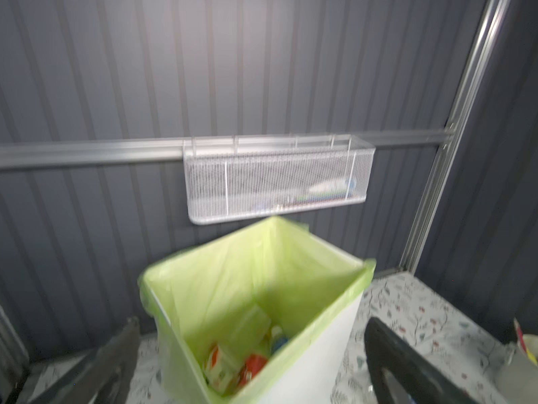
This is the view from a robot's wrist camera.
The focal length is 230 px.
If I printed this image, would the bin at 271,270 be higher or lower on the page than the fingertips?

higher

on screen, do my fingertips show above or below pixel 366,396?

above

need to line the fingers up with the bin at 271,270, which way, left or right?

right

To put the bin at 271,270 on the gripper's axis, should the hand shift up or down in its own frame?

down

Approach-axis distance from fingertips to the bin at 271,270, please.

338 millimetres

